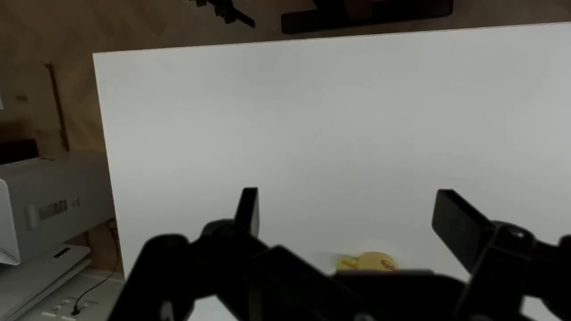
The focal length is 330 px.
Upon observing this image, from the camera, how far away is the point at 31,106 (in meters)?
1.714

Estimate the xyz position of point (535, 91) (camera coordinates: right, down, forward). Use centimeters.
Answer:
(38.1, -10.8, 50.2)

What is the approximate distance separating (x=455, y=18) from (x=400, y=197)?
0.927 meters

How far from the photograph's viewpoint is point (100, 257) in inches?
71.40

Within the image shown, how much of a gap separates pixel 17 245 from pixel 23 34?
3.598 feet

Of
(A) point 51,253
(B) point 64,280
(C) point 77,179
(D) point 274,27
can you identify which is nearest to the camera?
(D) point 274,27

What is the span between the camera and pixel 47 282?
157.8 centimetres

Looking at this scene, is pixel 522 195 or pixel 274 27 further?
pixel 274 27

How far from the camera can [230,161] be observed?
2.140 ft

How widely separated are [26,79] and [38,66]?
0.362 feet

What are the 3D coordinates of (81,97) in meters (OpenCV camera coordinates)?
(-1.037, -0.325, 1.655)

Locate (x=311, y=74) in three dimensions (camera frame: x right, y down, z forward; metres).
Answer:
(0.043, -0.154, 0.577)

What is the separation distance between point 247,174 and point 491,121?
435 millimetres

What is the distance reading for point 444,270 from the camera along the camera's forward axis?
0.600 m

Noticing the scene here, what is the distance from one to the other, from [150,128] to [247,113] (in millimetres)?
219

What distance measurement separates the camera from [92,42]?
157.7 cm

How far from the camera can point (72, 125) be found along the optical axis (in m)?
1.706

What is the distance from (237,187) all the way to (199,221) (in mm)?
124

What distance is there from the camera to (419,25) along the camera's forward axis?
121.9 centimetres

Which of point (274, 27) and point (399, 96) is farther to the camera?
point (274, 27)

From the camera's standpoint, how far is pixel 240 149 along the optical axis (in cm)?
64.1

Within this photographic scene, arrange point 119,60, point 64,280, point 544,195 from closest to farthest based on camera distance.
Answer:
point 544,195 → point 119,60 → point 64,280

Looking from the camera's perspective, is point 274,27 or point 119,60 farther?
point 274,27
